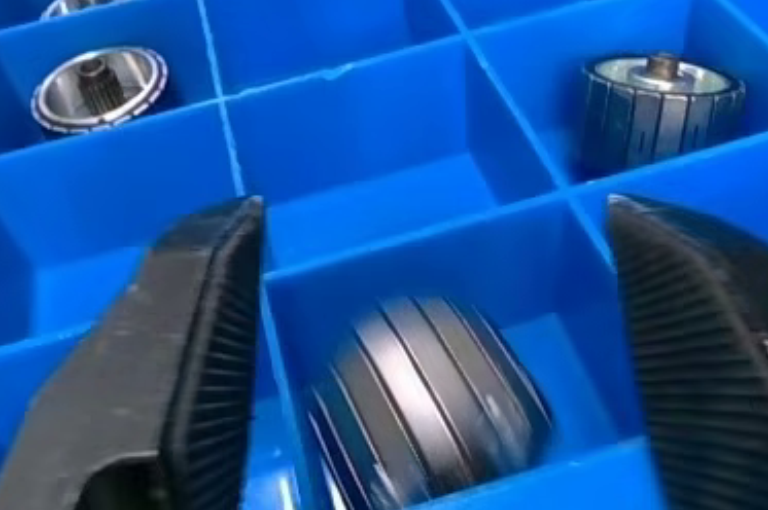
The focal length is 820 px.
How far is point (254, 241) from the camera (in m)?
0.090
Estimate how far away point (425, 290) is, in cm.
14.0
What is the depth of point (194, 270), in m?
0.078
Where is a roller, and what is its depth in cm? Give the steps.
Pixel: (427, 408)
Endpoints: (315, 430), (521, 365)
Apparent size = √((521 − 315)² + (430 − 365)²) = 216 px
True size ≈ 3.4 cm
Depth = focal length × true size / apparent size = 820 × 3.4 / 216 = 12.9 cm
